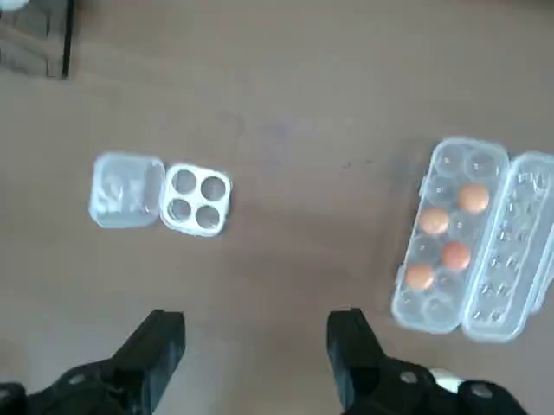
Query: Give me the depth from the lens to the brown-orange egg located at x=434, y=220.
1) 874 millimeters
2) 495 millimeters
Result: 2
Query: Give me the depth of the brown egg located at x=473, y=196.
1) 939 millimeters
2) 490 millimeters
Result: 2
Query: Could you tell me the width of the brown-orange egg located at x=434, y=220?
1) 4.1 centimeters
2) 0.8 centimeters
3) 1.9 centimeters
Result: 1
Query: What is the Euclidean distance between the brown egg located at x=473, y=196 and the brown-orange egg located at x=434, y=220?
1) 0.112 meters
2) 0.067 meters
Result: 2
